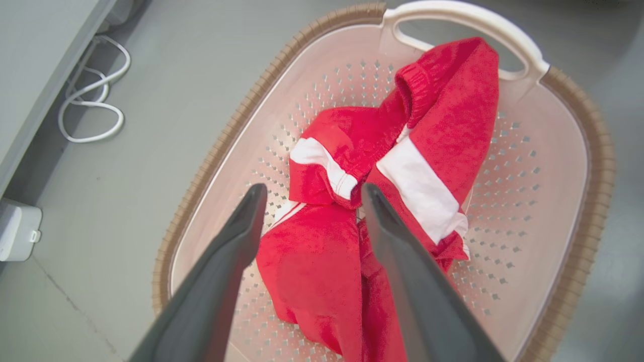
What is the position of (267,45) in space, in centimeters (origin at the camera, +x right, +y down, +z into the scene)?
(-8.6, -20.3, 38.8)

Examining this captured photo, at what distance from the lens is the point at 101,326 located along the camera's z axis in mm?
346

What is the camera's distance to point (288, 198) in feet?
0.973

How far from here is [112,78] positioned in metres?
0.428

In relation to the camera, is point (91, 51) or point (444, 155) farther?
point (91, 51)

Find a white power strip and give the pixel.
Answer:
(17, 231)

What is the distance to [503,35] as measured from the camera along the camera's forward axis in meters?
0.148

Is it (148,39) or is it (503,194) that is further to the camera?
(148,39)

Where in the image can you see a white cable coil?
(91, 100)

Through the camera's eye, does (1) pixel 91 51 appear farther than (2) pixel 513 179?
Yes

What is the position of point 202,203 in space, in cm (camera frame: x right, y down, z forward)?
(-9.3, 2.4, 19.1)

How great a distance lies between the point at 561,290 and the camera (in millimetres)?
128

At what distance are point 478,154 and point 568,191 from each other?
0.189 feet

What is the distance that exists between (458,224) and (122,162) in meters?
0.494

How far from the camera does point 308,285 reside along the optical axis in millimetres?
218

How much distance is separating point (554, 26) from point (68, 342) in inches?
32.83

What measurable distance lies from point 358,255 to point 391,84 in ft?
0.535

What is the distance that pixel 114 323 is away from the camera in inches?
13.53

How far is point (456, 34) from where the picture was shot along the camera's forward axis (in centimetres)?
32.5

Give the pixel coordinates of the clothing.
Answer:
[427,131]
